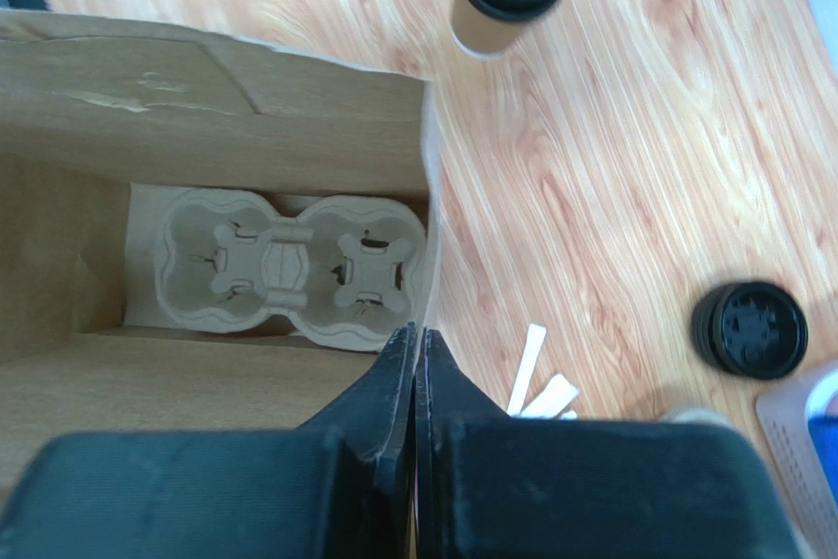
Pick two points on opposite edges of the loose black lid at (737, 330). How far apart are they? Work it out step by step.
Actual size ≈ 9.9 cm
Edges: (690, 330), (807, 330)
Size in the image = 807 - 690 = 117 px
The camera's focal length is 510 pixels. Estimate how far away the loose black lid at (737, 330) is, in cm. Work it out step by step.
Distance from the camera = focal length * actual size / size in the image = 510 * 9.9 / 117 = 43.2 cm
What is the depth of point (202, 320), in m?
0.410
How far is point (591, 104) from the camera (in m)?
0.487
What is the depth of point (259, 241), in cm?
41.9
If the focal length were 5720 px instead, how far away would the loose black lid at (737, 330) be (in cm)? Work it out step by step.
Distance from the camera = focal length * actual size / size in the image = 5720 * 9.9 / 117 = 484.0 cm
